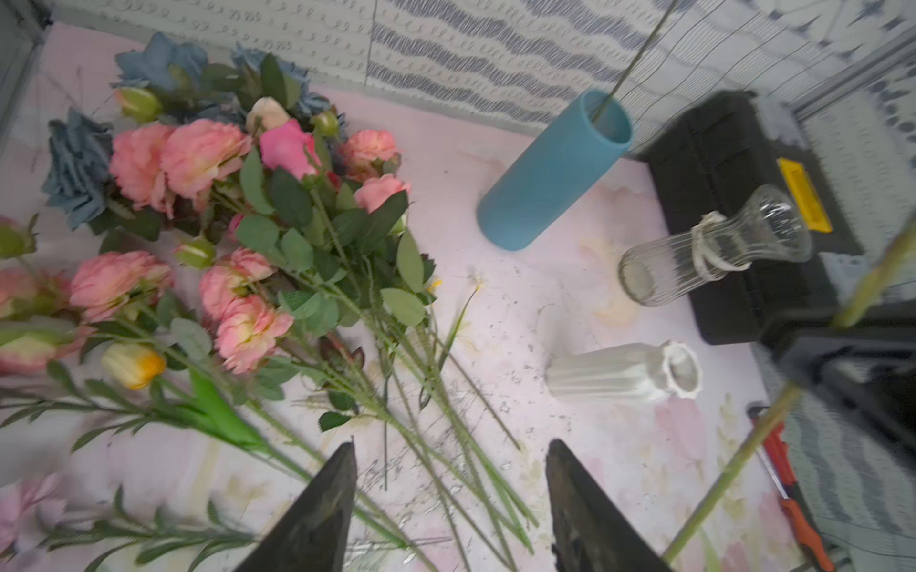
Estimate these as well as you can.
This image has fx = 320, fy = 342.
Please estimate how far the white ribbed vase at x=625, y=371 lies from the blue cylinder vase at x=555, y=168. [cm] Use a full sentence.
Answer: The distance separating the white ribbed vase at x=625, y=371 and the blue cylinder vase at x=555, y=168 is roughly 21.3 cm.
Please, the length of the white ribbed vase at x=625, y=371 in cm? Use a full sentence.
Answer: The actual length of the white ribbed vase at x=625, y=371 is close to 18.0 cm.
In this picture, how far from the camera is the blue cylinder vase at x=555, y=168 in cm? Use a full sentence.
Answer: The z-distance from the camera to the blue cylinder vase at x=555, y=168 is 35.0 cm.
